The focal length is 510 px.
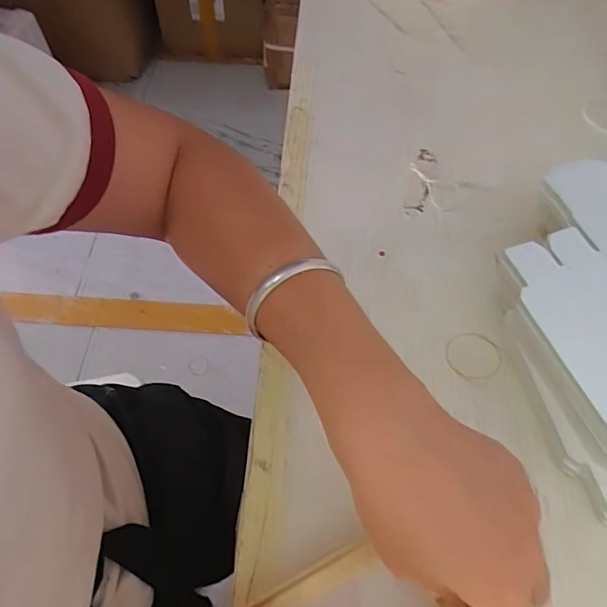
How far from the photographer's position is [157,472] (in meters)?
0.468

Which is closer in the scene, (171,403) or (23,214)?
(23,214)

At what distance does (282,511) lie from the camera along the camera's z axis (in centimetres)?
28.7

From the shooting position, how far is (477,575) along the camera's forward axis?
0.197 metres

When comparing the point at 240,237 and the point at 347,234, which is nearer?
the point at 240,237

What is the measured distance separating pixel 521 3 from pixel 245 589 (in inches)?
24.80

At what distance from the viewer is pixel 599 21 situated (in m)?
0.567

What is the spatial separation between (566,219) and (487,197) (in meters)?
0.069

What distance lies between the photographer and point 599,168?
0.353m

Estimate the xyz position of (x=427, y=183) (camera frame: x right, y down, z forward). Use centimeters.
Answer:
(10.0, -9.6, 41.1)

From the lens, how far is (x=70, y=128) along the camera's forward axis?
23.4cm

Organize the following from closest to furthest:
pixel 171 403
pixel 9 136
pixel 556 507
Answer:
1. pixel 9 136
2. pixel 556 507
3. pixel 171 403

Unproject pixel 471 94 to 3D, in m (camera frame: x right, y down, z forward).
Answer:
(0.184, -0.230, 0.560)

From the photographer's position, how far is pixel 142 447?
0.483 metres

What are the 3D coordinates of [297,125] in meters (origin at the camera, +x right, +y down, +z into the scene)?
(-0.005, -0.156, 0.449)

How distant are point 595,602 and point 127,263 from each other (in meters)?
1.174

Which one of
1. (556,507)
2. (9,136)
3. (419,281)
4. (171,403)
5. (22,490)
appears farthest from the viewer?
(171,403)

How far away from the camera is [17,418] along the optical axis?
0.835 feet

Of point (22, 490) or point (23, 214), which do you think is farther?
point (22, 490)

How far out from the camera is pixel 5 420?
0.245 m

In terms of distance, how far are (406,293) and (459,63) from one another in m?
0.305

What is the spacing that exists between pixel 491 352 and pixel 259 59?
58.84 inches

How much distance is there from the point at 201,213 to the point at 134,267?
3.394 ft
